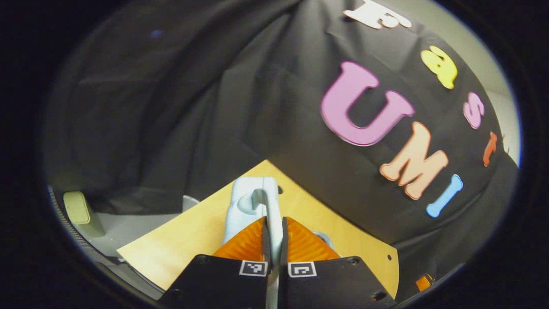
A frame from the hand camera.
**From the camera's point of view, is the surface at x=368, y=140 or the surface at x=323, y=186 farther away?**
The surface at x=323, y=186.

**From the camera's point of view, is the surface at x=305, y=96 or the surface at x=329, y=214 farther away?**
The surface at x=329, y=214.

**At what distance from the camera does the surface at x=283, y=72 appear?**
Approximately 0.578 metres.

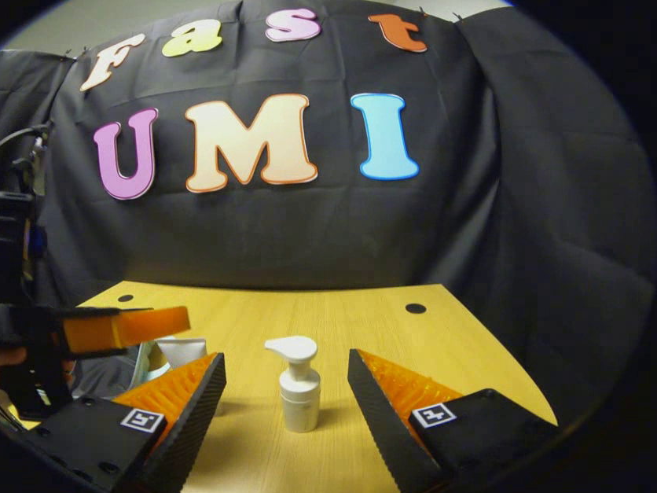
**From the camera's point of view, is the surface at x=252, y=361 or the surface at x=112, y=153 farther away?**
The surface at x=112, y=153.

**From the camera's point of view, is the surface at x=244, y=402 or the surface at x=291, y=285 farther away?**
The surface at x=291, y=285.

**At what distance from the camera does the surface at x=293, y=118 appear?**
Approximately 0.664 metres.

